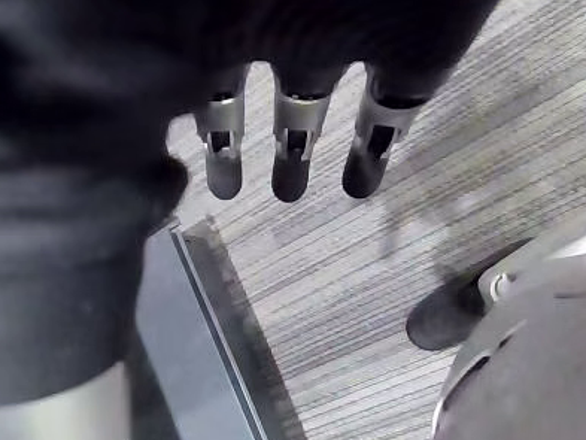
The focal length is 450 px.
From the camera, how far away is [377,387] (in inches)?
22.66

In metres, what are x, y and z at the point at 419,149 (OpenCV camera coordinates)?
(0.148, -0.081, 0.595)

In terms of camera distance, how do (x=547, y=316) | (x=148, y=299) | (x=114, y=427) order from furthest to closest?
1. (x=148, y=299)
2. (x=547, y=316)
3. (x=114, y=427)

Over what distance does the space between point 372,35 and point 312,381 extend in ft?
1.893

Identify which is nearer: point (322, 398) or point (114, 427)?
point (114, 427)

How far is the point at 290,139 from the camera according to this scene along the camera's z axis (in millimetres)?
164

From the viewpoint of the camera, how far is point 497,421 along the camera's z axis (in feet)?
0.410

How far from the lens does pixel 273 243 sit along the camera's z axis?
2.085 ft

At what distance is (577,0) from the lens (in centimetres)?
56.9

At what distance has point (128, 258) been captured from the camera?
0.058m

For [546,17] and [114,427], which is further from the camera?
[546,17]

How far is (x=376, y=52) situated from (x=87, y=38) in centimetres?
5.1

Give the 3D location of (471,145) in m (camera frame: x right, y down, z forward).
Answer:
(0.201, -0.082, 0.580)

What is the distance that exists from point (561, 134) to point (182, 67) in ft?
1.933

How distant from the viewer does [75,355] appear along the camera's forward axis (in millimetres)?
56

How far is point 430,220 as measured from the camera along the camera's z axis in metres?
0.583

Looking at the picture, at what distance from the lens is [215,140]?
16.2cm

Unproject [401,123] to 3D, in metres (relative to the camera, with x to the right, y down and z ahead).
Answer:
(0.028, -0.025, 0.131)

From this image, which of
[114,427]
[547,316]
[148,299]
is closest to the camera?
[114,427]

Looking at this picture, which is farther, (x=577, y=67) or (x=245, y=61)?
(x=577, y=67)

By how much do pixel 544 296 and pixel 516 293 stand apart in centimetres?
3.5

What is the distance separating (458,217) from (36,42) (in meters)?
0.575

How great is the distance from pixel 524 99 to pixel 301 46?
0.567 m
